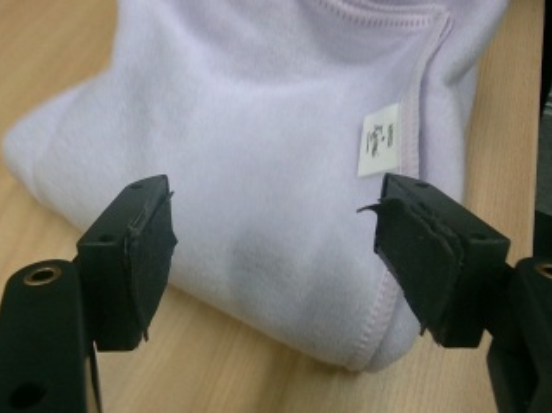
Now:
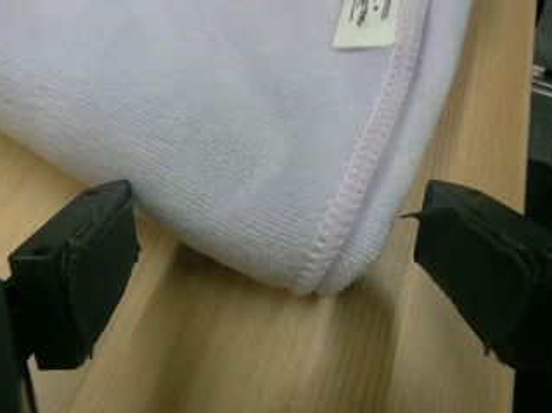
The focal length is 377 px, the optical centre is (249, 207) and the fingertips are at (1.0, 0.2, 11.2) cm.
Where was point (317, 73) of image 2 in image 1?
[348, 199]
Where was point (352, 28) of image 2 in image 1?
[369, 159]
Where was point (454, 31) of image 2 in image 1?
[449, 146]
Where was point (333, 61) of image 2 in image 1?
[358, 188]
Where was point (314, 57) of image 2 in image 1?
[344, 188]
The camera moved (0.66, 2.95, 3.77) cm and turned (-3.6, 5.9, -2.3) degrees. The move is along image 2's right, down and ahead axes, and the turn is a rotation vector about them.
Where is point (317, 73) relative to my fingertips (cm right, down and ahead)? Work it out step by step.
Match in image 1: (348, 199)
Lens distortion: small
With the camera's turn undone = (348, 199) rotated by (3.6, -5.9, 2.3) degrees = (308, 179)
Parallax in y = 179 - 73 = 106 px
Pixels from centre = 179 - 207 = -28 px
Depth = (focal length · move down - pixels from centre · move ahead) / parallax = (377 · 2.95 - (-28) · 3.77) / 106 = (1112.15 - (-105.56)) / 106 = 1217.71 / 106 = 11.5 cm
Right of the camera = (x - centre x) · depth / focal length = (317 - 249) · 11.5 / 377 = 2.1 cm
Down from the camera = (y - centre y) · depth / focal length = (73 - 207) · 11.5 / 377 = -4.1 cm
Offset = (right, down, depth) - fingertips = (2.1, -4.1, 11.5) - (1.0, 0.2, 11.2) = (1.1, -4.3, 0.3) cm
Would the fingertips close on that exact spot? no
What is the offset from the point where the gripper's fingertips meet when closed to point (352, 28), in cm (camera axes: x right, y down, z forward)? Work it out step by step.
Match in image 1: (369, 159)
Lens distortion: small
With the camera's turn undone = (369, 159) rotated by (3.6, -5.9, 2.3) degrees = (331, 140)
Parallax in y = 140 - 28 = 112 px
Pixels from centre = 140 - 207 = -67 px
Depth = (focal length · move down - pixels from centre · move ahead) / parallax = (377 · 2.95 - (-67) · 3.77) / 112 = (1112.15 - (-252.59)) / 112 = 1364.74 / 112 = 12.2 cm
Right of the camera = (x - centre x) · depth / focal length = (352 - 249) · 12.2 / 377 = 3.3 cm
Down from the camera = (y - centre y) · depth / focal length = (28 - 207) · 12.2 / 377 = -5.8 cm
Offset = (right, down, depth) - fingertips = (3.3, -5.8, 12.2) - (1.0, 0.2, 11.2) = (2.3, -6.0, 1.0) cm
Would the fingertips close on that exact spot? no
